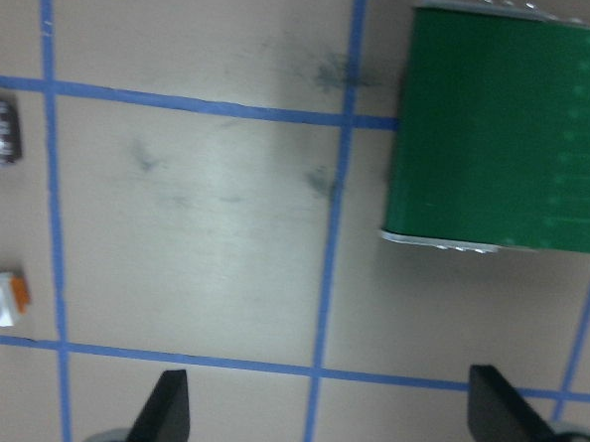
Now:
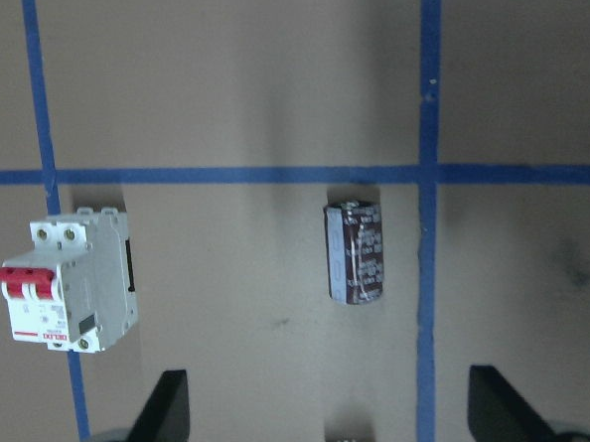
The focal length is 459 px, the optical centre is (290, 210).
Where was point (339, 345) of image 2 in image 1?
out of view
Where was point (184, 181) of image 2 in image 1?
out of view
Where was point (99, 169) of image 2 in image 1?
out of view
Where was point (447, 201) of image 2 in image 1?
[62, 106]
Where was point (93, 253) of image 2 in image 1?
out of view
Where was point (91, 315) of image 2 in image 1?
out of view
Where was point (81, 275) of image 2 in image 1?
out of view
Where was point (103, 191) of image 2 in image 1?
out of view
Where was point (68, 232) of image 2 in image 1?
out of view
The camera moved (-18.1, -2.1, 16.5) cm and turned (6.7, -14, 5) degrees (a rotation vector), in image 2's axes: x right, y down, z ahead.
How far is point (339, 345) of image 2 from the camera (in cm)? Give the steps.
In image 1: out of view, so can't triangulate
Estimated depth ≈ 28.2 cm
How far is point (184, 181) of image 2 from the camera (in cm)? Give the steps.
In image 1: out of view, so can't triangulate
Estimated depth ≈ 28.6 cm
